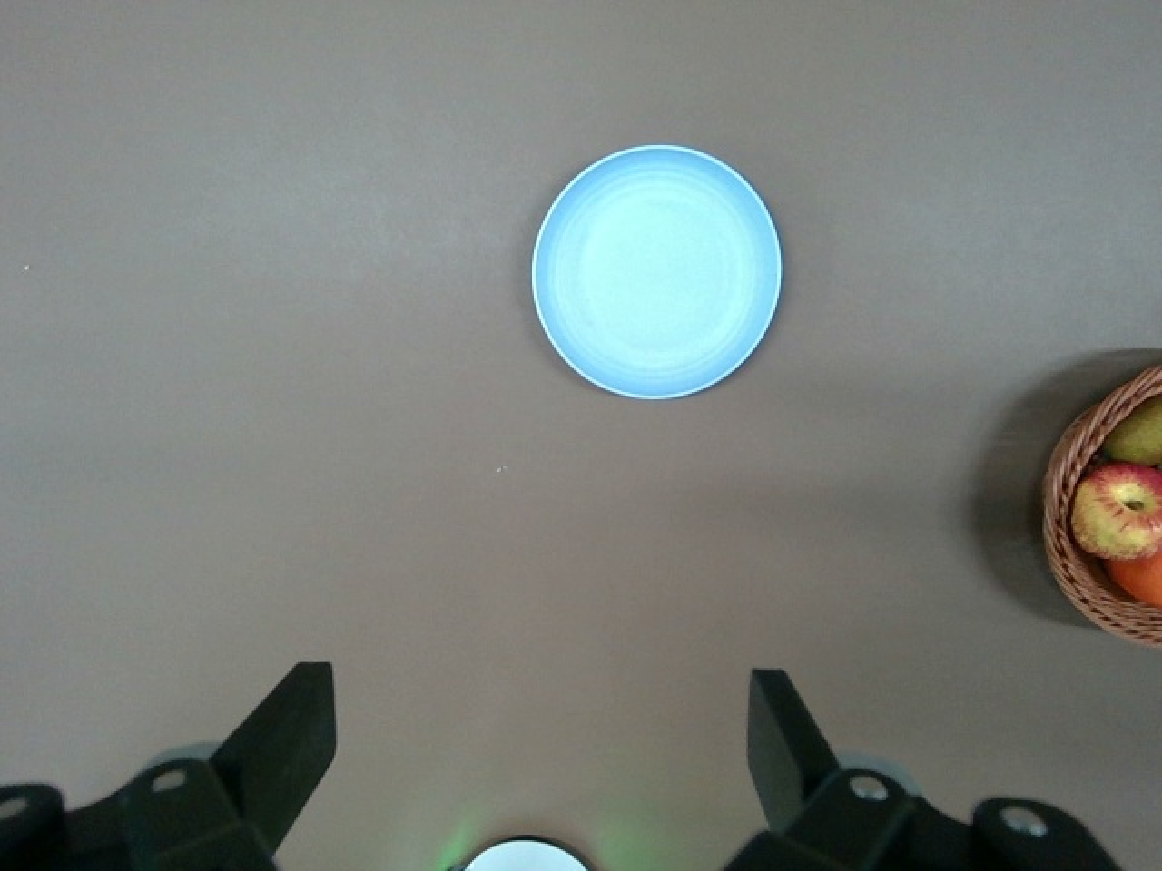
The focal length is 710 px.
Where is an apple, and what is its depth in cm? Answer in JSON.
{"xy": [1117, 508], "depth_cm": 52.1}
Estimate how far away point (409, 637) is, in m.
0.68
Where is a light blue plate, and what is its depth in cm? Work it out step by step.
Location: (656, 273)
Endpoints: (657, 146), (657, 400)
Size in the image = 400 - 146 = 254 px
True size ≈ 20.2 cm
Distance from the camera = focal length · true size / size in the image = 710 · 20.2 / 254 = 56.5 cm
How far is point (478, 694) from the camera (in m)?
0.68
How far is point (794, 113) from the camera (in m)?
0.56
